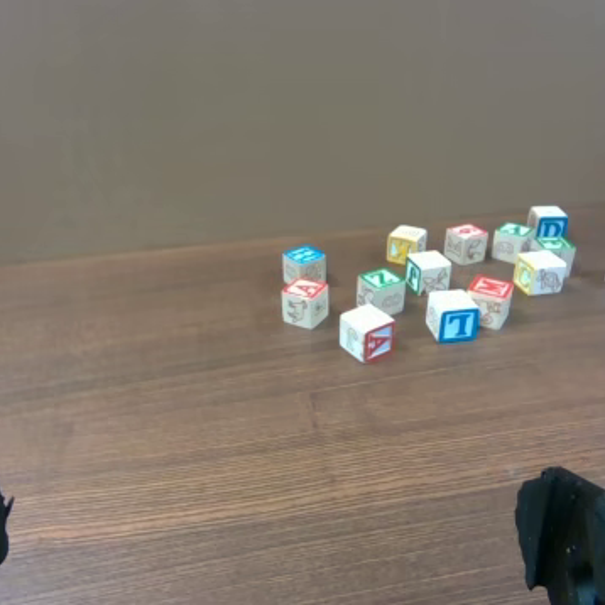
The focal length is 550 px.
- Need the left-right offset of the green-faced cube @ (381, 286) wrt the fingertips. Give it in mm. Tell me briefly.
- About 91 millimetres to the right, I think.
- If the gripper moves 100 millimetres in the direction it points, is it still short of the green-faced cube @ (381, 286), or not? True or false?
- True
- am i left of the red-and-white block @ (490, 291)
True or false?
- True
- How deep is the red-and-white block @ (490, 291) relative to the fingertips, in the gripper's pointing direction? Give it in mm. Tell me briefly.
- 327 millimetres or so.
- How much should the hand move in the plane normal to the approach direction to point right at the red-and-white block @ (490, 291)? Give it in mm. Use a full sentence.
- It's 176 millimetres to the right and 113 millimetres down in the gripper's frame.
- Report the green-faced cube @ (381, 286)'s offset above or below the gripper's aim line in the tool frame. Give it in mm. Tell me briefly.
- You'd move 117 millimetres down.
